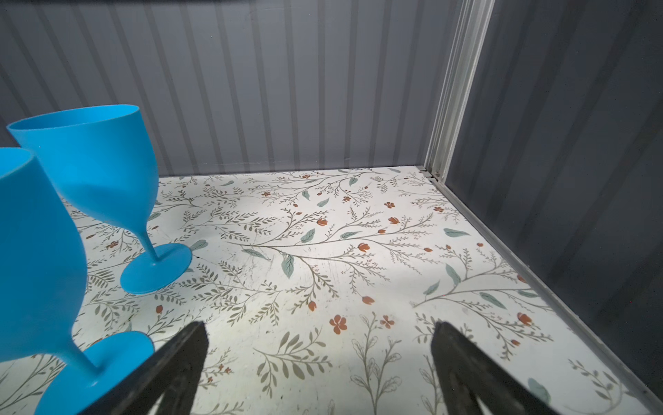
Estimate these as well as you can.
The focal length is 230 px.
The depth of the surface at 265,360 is 19.5 cm.
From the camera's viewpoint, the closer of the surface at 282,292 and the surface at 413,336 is the surface at 413,336.
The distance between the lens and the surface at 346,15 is 39.6 cm.
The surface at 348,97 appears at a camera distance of 46.3 cm.
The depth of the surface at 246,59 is 42.1 cm.
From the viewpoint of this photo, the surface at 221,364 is 19.3 cm away.
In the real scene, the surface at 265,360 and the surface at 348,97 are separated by 43.0 cm, point to point.
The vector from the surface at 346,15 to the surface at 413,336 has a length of 45.5 cm.
